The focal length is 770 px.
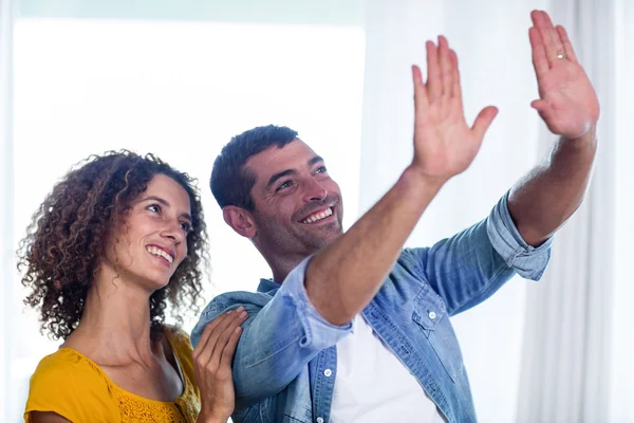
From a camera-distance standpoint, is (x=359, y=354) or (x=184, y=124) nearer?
(x=359, y=354)

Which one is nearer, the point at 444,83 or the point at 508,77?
the point at 444,83

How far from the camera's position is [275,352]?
4.09 feet

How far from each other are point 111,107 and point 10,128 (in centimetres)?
39

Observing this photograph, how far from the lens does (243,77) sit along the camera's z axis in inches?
123

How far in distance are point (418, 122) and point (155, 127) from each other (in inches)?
84.8

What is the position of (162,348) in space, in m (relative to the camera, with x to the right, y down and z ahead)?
(-0.38, 0.33, 1.88)

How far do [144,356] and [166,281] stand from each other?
0.19m

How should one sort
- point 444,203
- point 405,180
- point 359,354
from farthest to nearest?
point 444,203, point 359,354, point 405,180

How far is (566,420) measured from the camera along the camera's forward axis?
3102 millimetres

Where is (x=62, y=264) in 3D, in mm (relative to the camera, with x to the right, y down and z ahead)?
(-575, 121, 1740)

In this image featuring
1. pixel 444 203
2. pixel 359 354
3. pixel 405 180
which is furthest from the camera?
pixel 444 203

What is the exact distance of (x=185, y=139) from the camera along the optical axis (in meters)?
3.06

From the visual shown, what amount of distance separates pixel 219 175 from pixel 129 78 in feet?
4.32

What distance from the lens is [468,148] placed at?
1067mm

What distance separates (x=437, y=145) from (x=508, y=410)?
2.20 m

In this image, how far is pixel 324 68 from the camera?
10.3 feet

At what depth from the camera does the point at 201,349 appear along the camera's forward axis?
145cm

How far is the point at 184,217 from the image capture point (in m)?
1.80

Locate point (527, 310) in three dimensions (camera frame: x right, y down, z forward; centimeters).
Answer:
(86, 40, 313)

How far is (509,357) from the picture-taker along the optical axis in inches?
118

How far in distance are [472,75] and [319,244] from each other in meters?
1.56
